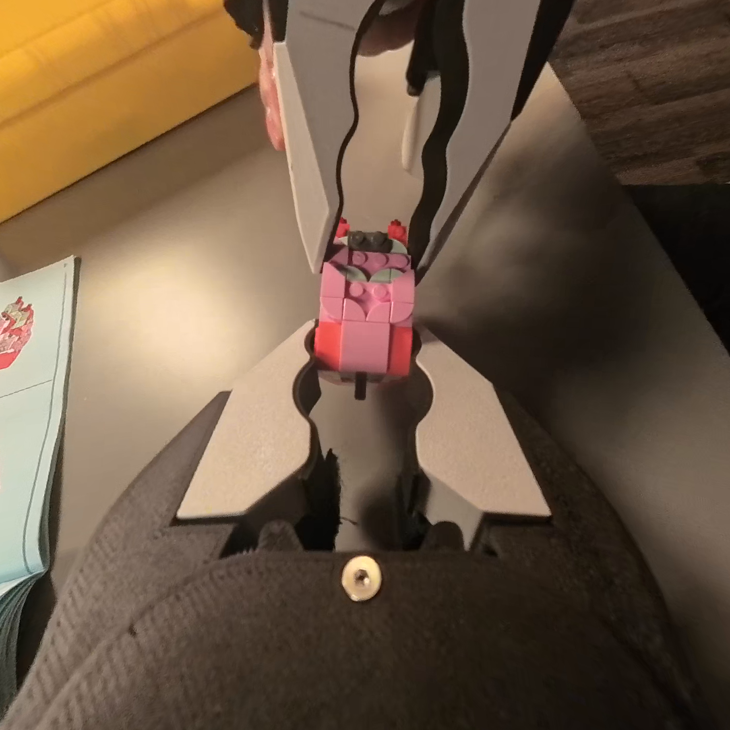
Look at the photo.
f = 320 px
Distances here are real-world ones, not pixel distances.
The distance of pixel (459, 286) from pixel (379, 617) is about 161 millimetres.
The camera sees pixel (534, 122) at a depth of 214 millimetres.
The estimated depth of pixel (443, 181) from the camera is 112 millimetres.
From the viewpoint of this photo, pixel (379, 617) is 47 millimetres away.
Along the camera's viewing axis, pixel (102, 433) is 177 millimetres out.
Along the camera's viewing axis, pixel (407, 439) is 152 millimetres out.
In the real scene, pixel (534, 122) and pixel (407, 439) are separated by 228 millimetres, point to point.
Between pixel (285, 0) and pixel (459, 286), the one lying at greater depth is pixel (459, 286).
